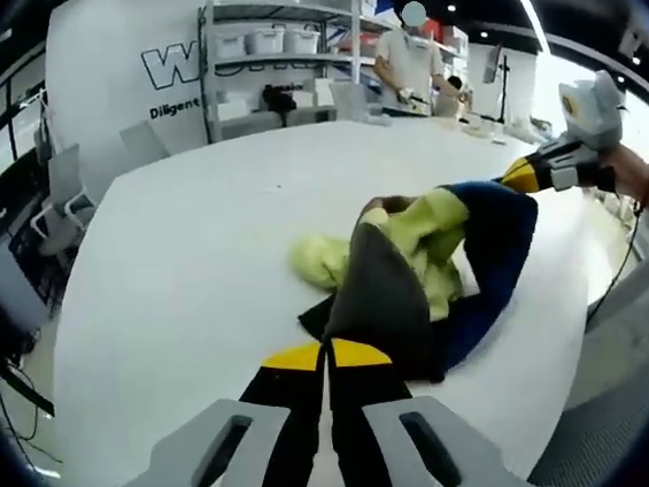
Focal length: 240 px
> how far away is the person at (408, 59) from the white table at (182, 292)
I'd say 1780 millimeters.
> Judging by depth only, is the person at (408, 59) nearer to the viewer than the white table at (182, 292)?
No
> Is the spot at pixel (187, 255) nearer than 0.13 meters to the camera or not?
No
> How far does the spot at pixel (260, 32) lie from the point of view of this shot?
1413 millimeters.
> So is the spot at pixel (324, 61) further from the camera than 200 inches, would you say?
No
